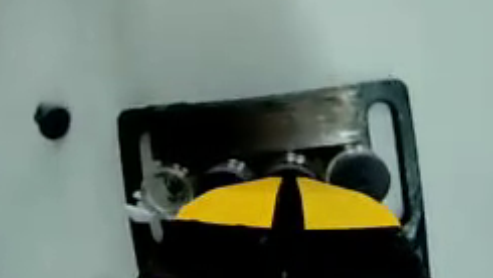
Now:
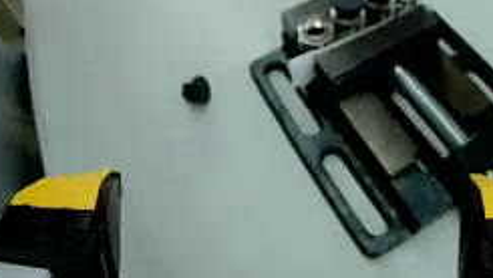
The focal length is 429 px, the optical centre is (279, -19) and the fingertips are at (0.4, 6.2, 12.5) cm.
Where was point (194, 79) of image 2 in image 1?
[53, 107]
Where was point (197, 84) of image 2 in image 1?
[55, 115]
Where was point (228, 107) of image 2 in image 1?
[84, 153]
